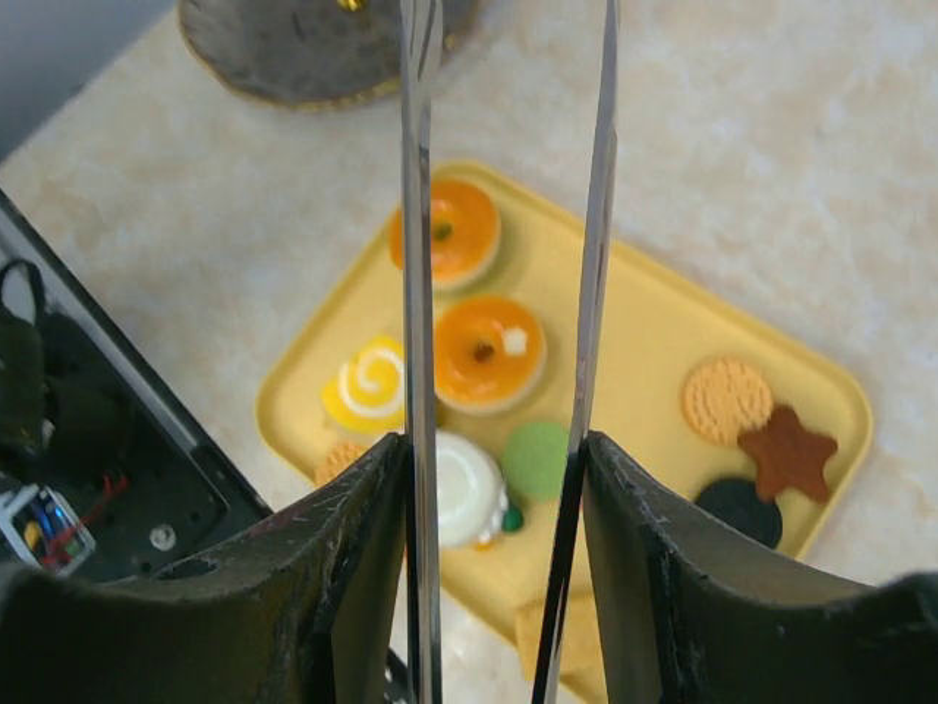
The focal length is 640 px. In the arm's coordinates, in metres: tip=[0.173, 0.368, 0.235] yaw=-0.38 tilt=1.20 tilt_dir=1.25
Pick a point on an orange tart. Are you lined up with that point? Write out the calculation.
Orange tart: at (488, 333)
Going straight down, the gripper lands at: (563, 519)
Offset right in the picture ≈ -0.037 m
Offset up in the picture ≈ 0.097 m
Picture right, in the arm's axes = (cos(yaw), sin(yaw)) = (cos(-0.38), sin(-0.38)) = (0.929, -0.371)
Picture up, in the arm's axes = (-sin(yaw), cos(yaw)) = (0.371, 0.929)
Move = offset right × picture right + offset up × picture up = -0.037 × (0.929, -0.371) + 0.097 × (0.371, 0.929) = (0.002, 0.104) m
New position = tip + move = (0.173, 0.368) + (0.002, 0.104) = (0.175, 0.472) m
Distance to move = √(0.002² + 0.104²) = 0.104 m
Lined up (within 0.02 m)? 0.104 ≥ 0.02, so no
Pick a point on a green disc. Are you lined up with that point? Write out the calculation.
Green disc: at (532, 458)
Going straight down, the gripper lands at: (563, 519)
Offset right in the picture ≈ -0.016 m
Offset up in the picture ≈ 0.032 m
Picture right, in the arm's axes = (cos(yaw), sin(yaw)) = (cos(-0.38), sin(-0.38)) = (0.929, -0.371)
Picture up, in the arm's axes = (-sin(yaw), cos(yaw)) = (0.371, 0.929)
Move = offset right × picture right + offset up × picture up = -0.016 × (0.929, -0.371) + 0.032 × (0.371, 0.929) = (-0.003, 0.036) m
New position = tip + move = (0.173, 0.368) + (-0.003, 0.036) = (0.170, 0.404) m
Distance to move = √((-0.003)² + 0.036²) = 0.036 m
Lined up (within 0.02 m)? 0.036 ≥ 0.02, so no
